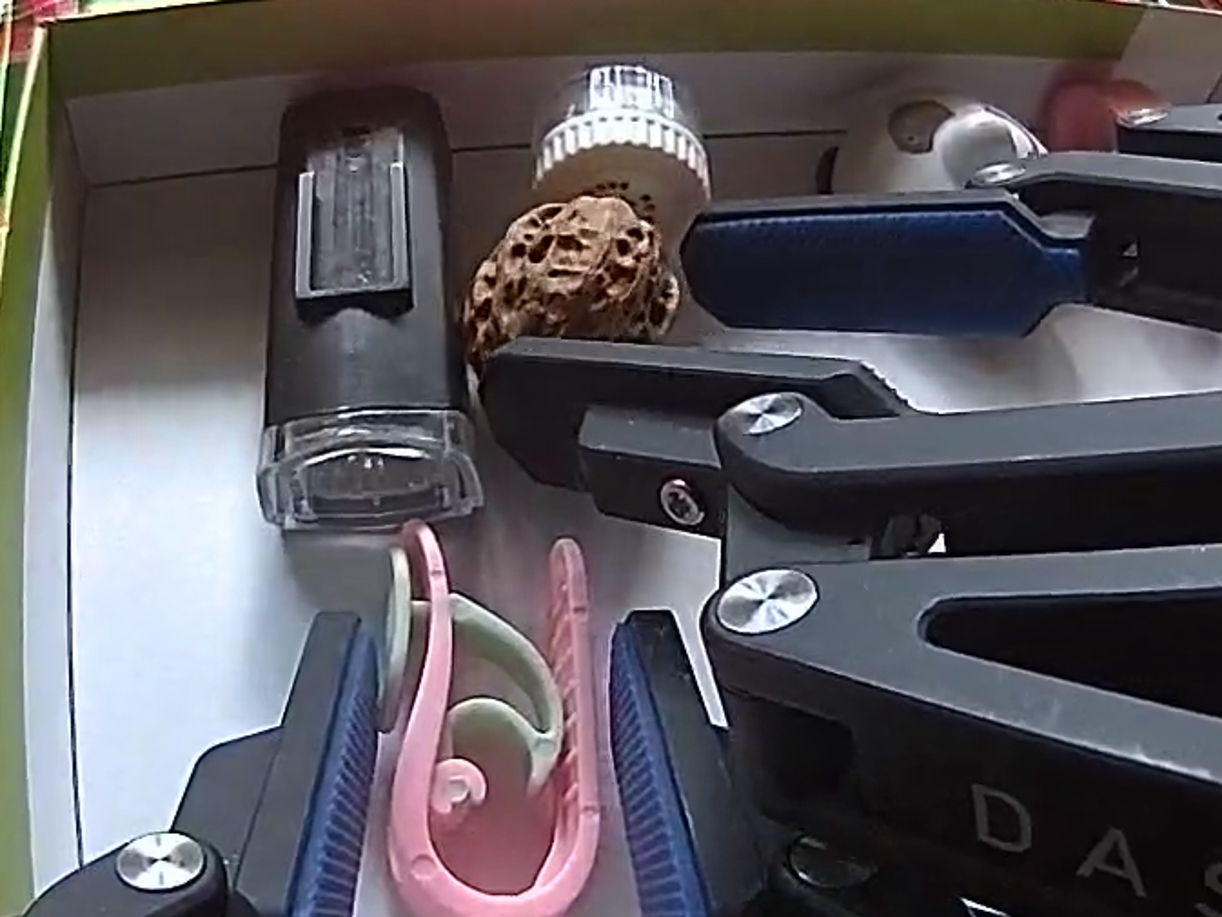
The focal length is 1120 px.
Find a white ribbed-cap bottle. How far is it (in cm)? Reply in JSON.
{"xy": [621, 138], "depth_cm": 15.7}
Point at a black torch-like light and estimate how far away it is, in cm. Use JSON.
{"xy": [364, 293], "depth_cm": 14.1}
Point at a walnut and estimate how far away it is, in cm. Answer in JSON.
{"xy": [563, 266], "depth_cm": 14.2}
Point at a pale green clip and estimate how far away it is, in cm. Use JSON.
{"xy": [498, 709], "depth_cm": 11.4}
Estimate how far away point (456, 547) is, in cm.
14.6
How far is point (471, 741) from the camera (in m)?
0.114
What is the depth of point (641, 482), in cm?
11.2
